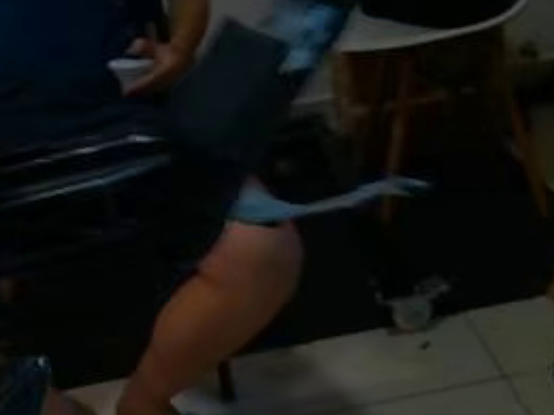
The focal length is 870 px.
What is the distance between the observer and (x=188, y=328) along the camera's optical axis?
1.039 m

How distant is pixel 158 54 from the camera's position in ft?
3.743

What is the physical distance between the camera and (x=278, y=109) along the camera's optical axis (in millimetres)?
178

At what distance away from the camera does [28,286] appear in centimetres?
17.3

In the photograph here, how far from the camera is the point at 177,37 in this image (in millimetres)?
1236

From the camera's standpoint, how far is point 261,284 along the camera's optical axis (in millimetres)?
982

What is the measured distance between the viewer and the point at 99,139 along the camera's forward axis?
0.175 metres

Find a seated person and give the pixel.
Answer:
(37, 13)

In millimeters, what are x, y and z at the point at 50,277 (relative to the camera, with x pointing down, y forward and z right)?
(14, 172, -46)

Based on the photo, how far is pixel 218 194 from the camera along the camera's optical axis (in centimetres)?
17.7
